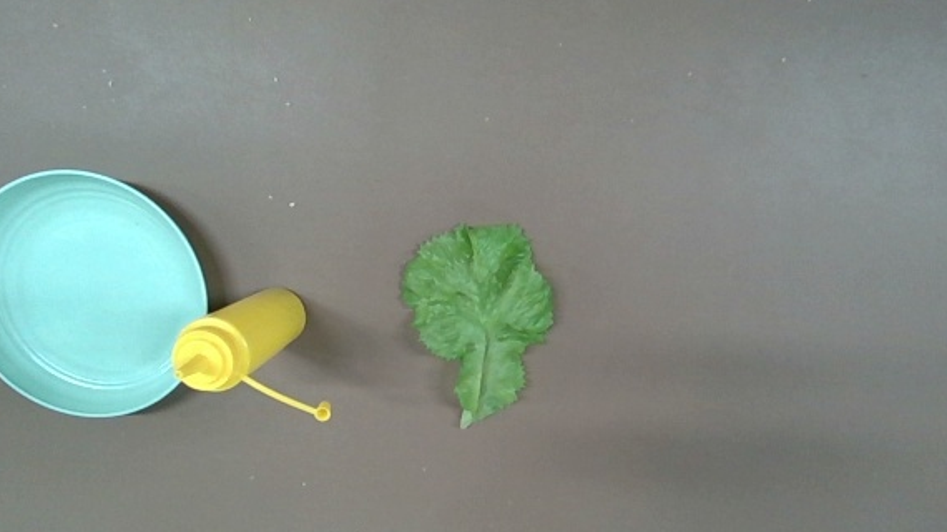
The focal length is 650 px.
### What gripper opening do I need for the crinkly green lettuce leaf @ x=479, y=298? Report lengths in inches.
4.3 in

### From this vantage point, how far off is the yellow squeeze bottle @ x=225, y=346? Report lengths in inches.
15.3 in

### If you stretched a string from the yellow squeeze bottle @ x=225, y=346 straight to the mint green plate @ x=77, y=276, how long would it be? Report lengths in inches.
8.8 in

